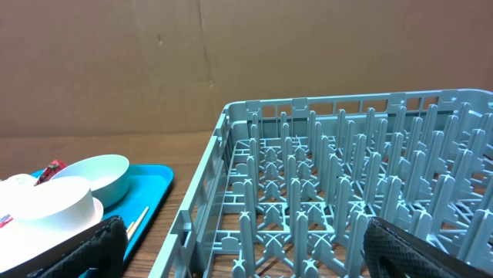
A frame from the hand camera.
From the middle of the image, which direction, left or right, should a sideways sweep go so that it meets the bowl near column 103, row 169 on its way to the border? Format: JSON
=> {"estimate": "left"}
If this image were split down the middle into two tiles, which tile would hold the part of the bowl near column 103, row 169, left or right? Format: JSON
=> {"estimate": "left"}
